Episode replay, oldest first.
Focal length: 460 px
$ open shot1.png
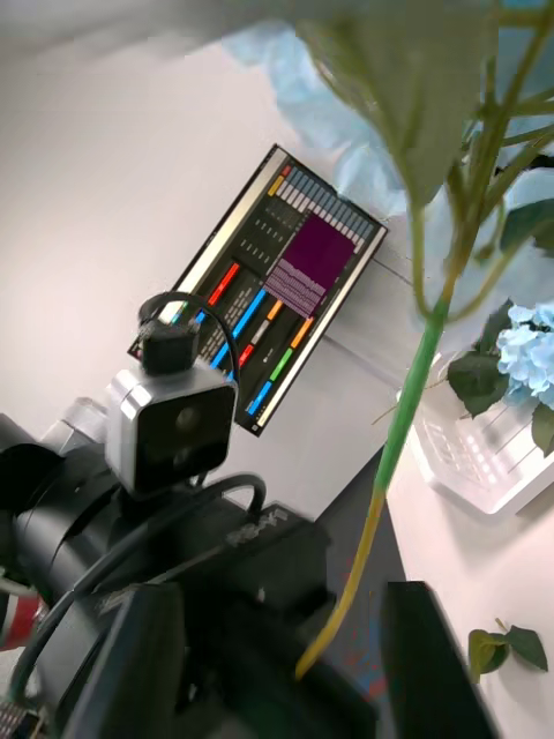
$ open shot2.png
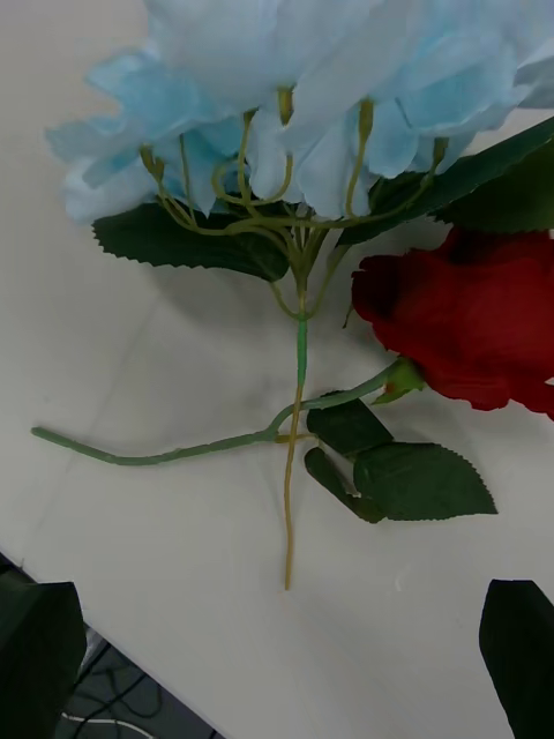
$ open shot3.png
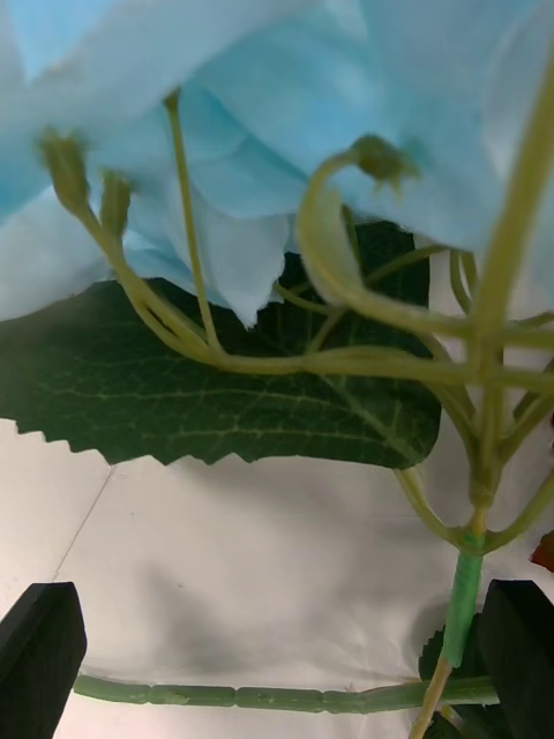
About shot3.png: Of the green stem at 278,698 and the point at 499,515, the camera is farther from the green stem at 278,698.
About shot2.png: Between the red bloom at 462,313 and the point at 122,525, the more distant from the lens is the point at 122,525.
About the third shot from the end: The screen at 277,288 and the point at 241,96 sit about three feet from each other.
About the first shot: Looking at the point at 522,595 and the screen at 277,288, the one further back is the screen at 277,288.
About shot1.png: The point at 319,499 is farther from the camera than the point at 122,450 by nine feet.
